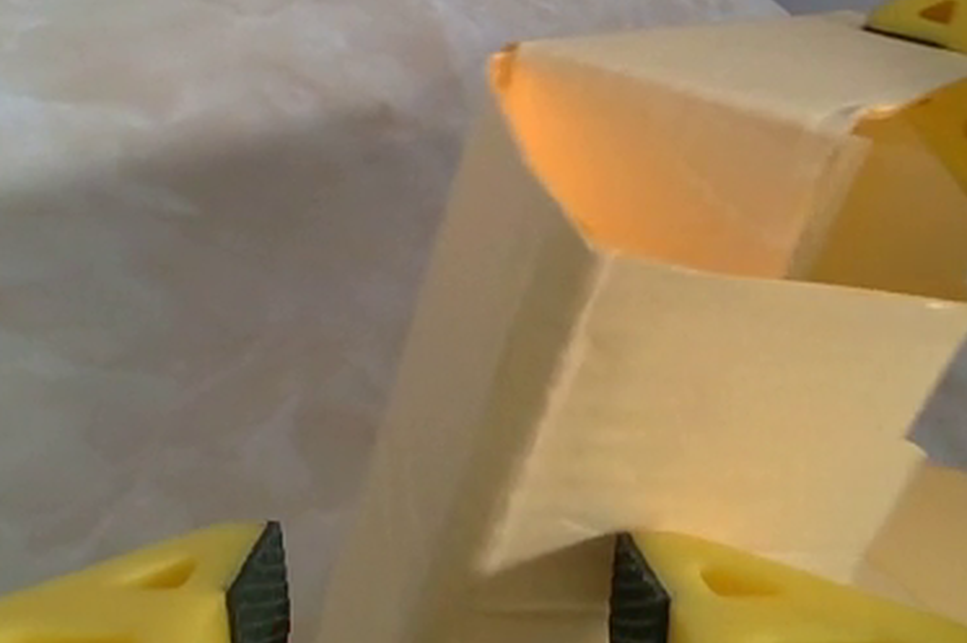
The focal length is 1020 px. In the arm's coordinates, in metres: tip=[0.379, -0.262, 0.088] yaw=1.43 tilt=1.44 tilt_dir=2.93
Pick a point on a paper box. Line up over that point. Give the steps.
Paper box: pixel (719, 405)
Where the gripper would land: (450, 577)
Offset right in the picture ≈ 0.011 m
Offset up in the picture ≈ 0.005 m
Picture right, in the arm's axes = (cos(yaw), sin(yaw)) = (cos(1.43), sin(1.43)) = (0.140, 0.990)
Picture up, in the arm's axes = (-sin(yaw), cos(yaw)) = (-0.990, 0.140)
Move = offset right · picture right + offset up · picture up = 0.011 · (0.140, 0.990) + 0.005 · (-0.990, 0.140) = (-0.003, 0.012) m
Target = tip + move = (0.379, -0.262) + (-0.003, 0.012) = (0.376, -0.250) m
Length of the move = √((-0.003)² + 0.012²) = 0.012 m
Lined up to begin with (within 0.02 m)? 0.012 < 0.02, so yes
